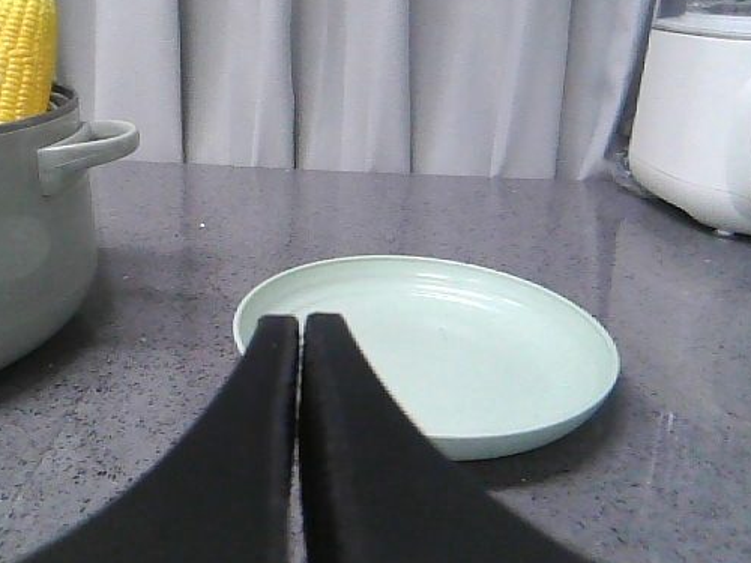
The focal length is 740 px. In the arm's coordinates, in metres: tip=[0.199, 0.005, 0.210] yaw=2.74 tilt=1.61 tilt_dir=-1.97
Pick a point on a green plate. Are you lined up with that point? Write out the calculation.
Green plate: pixel (484, 355)
Where the gripper would land if it went straight down: below the image
Gap right in the image ~ 0.104 m
Gap up in the image ~ 0.253 m
Image right, in the arm's axes = (cos(yaw), sin(yaw)) = (cos(2.74), sin(2.74)) = (-0.920, 0.391)
Image up, in the arm's axes = (-sin(yaw), cos(yaw)) = (-0.391, -0.920)
Move = gap right * image right + gap up * image up = 0.104 * (-0.920, 0.391) + 0.253 * (-0.391, -0.920) = (-0.195, -0.192) m
Target = tip + move = (0.199, 0.005) + (-0.195, -0.192) = (0.004, -0.187) m
Distance to move = sqrt((-0.195)**2 + (-0.192)**2) = 0.274 m
Lined up (within 0.02 m)? 0.274 >= 0.02, so no
